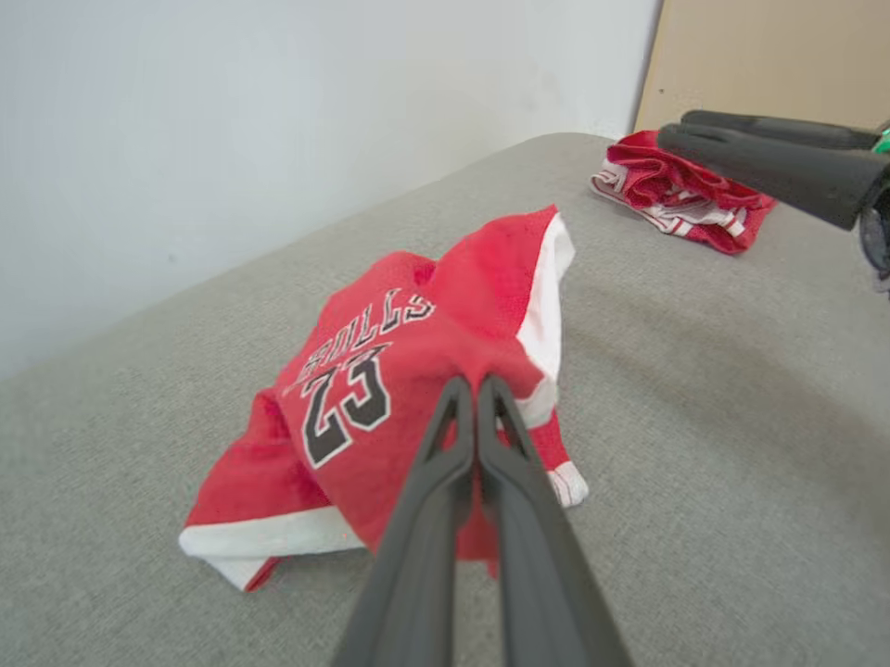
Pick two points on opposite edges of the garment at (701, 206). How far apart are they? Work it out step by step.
Actual size ≈ 14.4 cm
Opposite edges: (607, 151), (755, 237)
Apparent size = √((755 - 607)² + (237 - 151)²) = 171 px
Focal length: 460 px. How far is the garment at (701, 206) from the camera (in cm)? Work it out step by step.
Distance from the camera = focal length × actual size / apparent size = 460 × 14.4 / 171 = 38.7 cm
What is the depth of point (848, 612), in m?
0.169
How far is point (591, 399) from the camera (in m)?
0.248
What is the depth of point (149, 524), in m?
0.193
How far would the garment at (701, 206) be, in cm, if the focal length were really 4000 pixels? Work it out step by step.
Distance from the camera = focal length × actual size / apparent size = 4000 × 14.4 / 171 = 336.8 cm
